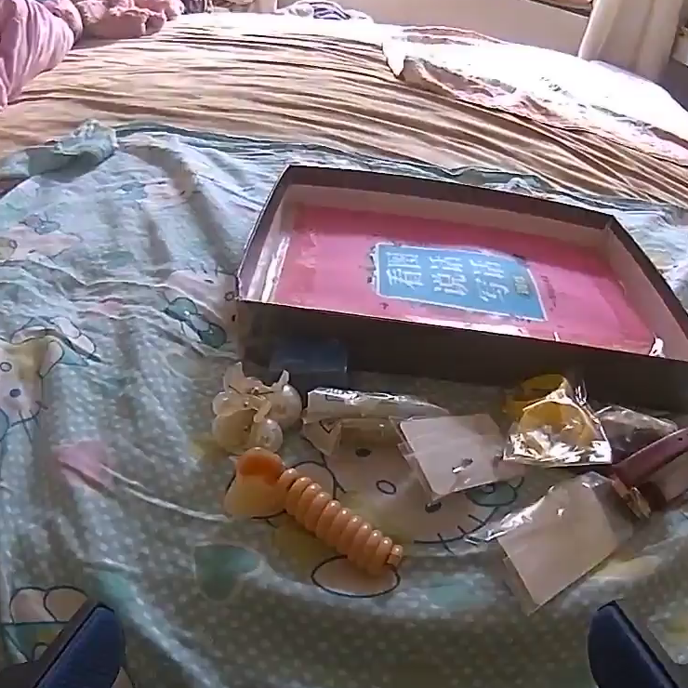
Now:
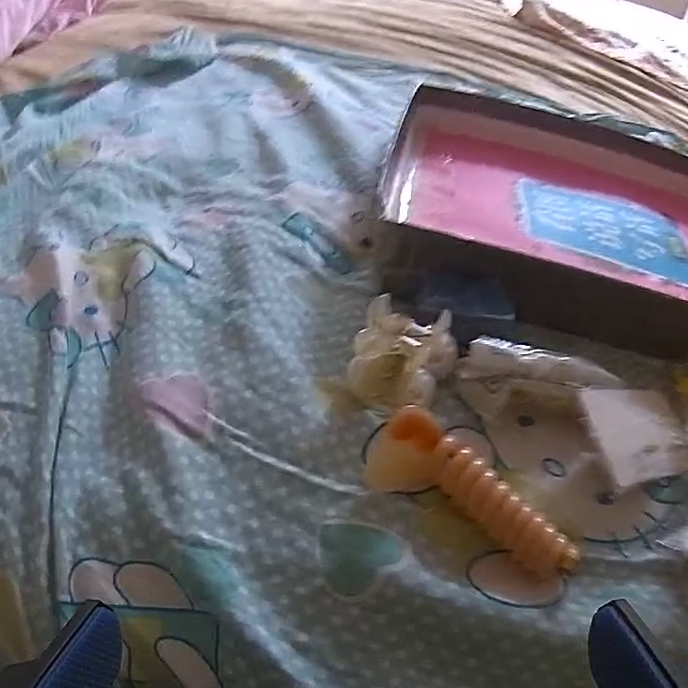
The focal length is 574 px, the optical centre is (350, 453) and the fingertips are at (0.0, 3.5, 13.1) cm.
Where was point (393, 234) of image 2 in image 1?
[249, 311]
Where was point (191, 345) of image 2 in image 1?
[93, 416]
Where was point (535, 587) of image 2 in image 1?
[368, 581]
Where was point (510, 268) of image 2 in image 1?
[348, 327]
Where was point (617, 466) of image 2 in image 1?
[433, 480]
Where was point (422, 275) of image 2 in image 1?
[276, 342]
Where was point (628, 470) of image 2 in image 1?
[445, 482]
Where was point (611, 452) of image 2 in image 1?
[427, 469]
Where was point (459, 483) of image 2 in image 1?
[298, 505]
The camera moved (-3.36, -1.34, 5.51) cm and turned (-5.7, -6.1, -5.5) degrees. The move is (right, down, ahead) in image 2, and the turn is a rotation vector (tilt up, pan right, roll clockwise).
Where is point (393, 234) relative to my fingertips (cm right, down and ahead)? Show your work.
In image 1: (249, 311)
Lens distortion: too large to triangulate
Estimated depth ≈ 23.6 cm
Right of the camera ≈ 1.9 cm
Down from the camera ≈ -9.5 cm
Offset = (right, down, depth) - fingertips = (1.9, -9.5, 23.6) - (0.0, 3.5, 13.1) = (1.9, -13.0, 10.5) cm
Between the fingers? no
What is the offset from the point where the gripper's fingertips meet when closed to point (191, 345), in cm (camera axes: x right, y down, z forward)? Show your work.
In image 1: (93, 416)
Lens distortion: too large to triangulate
Estimated depth ≈ 23.1 cm
Right of the camera ≈ -6.7 cm
Down from the camera ≈ -4.5 cm
Offset = (right, down, depth) - fingertips = (-6.7, -4.5, 23.1) - (0.0, 3.5, 13.1) = (-6.7, -8.0, 10.0) cm
Between the fingers? no
